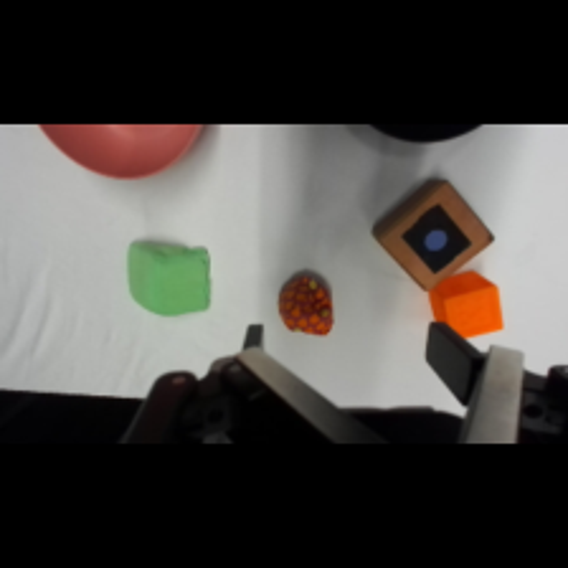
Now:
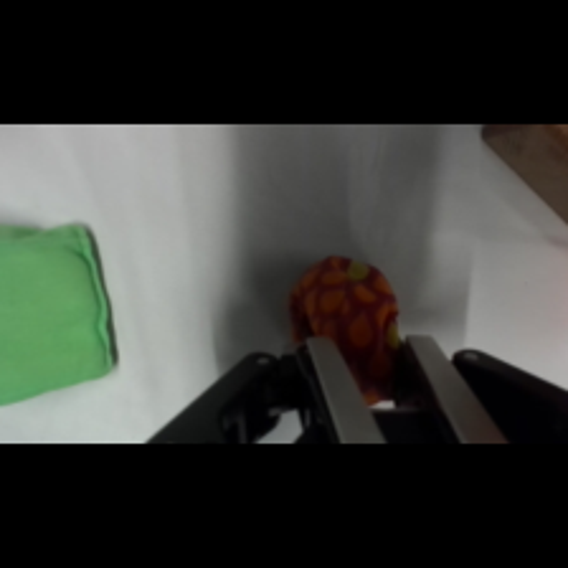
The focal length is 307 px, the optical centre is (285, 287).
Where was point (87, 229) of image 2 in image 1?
[206, 249]
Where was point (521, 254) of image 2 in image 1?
[385, 281]
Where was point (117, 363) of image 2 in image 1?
[210, 306]
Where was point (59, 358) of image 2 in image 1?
[192, 300]
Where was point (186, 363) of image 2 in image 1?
[238, 308]
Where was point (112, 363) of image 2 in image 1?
[208, 304]
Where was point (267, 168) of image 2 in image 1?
[282, 234]
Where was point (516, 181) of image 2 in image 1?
[384, 251]
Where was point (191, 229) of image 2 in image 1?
[248, 254]
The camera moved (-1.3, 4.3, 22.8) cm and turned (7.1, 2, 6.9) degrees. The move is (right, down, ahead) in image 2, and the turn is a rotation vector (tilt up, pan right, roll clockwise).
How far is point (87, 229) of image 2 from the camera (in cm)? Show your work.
Match in image 1: (206, 249)
Lens distortion: small
Without the rotation = (206, 249) rotated by (-7.1, -2, -6.9) degrees = (193, 297)
Parallax in x = 193 - 87 = 106 px
Pixels from centre = 193 - 285 = -92 px
Depth = (focal length × move right - pixels from centre × move ahead) / parallax = (307 × (-1.3) - (-92) × 22.8) / 106 = (-399.1 - (-2097.6)) / 106 = 1698.5 / 106 = 16.0 cm
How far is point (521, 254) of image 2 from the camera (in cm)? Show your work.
Match in image 1: (385, 281)
Lens distortion: small
Without the rotation = (385, 281) rotated by (-7.1, -2, -6.9) degrees = (374, 308)
Parallax in x = 374 - 521 = -147 px
Pixels from centre = 374 - 285 = 89 px
Depth = (focal length × move right - pixels from centre × move ahead) / parallax = (307 × (-1.3) - 89 × 22.8) / (-147) = (-399.1 - 2029.2) / (-147) = -2428.3 / (-147) = 16.5 cm
